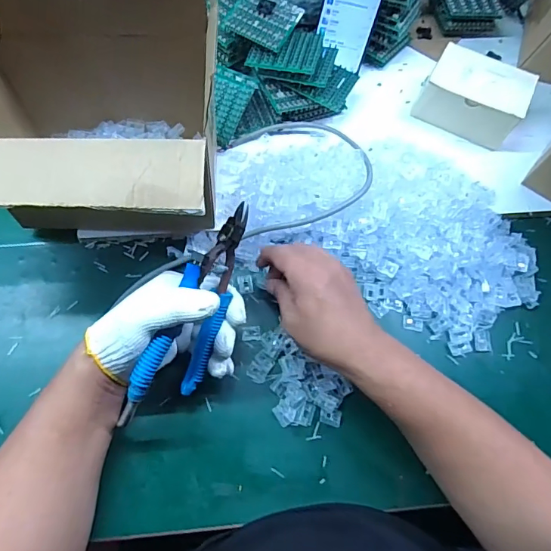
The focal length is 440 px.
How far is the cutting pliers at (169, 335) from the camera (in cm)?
40.1
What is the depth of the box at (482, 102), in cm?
59.3
